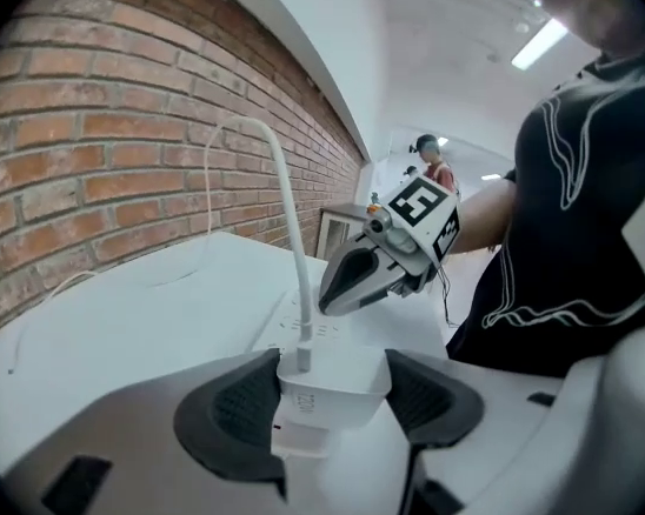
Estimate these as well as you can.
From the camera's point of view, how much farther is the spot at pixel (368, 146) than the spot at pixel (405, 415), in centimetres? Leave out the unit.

180.9

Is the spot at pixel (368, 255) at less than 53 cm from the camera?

yes

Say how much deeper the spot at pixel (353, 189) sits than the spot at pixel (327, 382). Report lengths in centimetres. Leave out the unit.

236.3

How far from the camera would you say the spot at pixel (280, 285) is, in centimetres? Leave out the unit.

31.1

